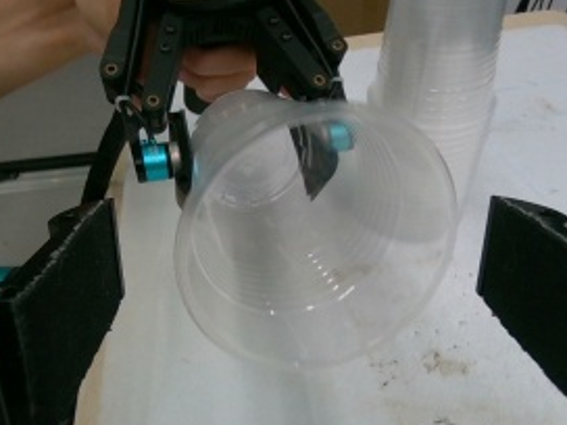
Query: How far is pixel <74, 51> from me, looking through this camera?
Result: 29.3 cm
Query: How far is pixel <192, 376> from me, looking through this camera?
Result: 23.4 cm
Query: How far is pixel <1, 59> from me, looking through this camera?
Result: 28.6 cm
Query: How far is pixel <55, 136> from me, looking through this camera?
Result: 192.6 cm
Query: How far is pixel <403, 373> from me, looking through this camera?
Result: 23.1 cm
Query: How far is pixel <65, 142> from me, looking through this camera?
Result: 188.1 cm
